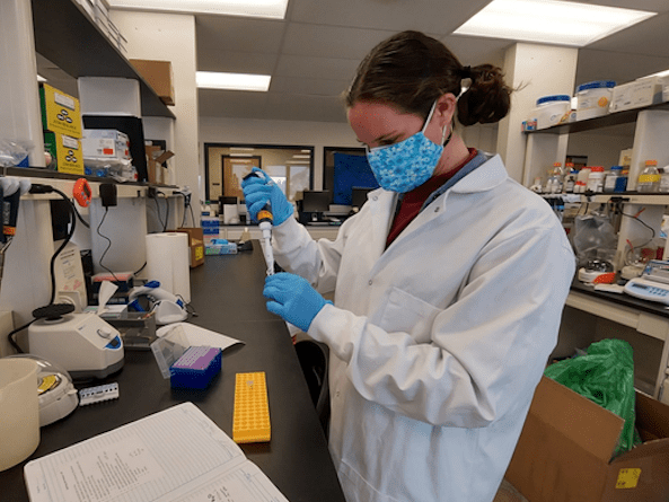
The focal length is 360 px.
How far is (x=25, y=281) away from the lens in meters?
0.86

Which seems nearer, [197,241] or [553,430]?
[553,430]

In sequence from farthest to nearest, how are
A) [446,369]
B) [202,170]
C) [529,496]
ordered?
[202,170] → [529,496] → [446,369]

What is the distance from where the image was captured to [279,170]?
6043mm

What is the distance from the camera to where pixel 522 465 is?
170 centimetres

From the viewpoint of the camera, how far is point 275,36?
2.81 meters

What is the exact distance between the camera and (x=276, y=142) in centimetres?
574

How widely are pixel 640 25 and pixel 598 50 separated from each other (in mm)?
463

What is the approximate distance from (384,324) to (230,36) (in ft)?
9.38

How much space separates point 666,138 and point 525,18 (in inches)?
51.5

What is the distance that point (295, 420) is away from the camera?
720 millimetres

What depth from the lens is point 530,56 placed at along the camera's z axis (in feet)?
10.4

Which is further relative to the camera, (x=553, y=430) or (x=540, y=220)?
(x=553, y=430)

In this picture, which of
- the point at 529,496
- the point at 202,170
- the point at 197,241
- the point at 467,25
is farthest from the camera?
the point at 202,170

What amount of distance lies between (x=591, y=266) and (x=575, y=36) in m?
2.05

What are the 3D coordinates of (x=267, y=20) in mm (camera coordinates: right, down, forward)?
(-488, -1648, 2557)

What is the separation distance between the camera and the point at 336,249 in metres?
1.25

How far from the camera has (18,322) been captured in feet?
2.80

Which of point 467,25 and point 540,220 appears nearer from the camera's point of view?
point 540,220

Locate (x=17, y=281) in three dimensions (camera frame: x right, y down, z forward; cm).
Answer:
(-82, 8, 85)

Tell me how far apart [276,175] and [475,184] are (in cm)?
549

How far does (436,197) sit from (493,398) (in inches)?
16.7

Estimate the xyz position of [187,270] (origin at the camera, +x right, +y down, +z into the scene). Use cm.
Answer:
(-60, 8, 141)
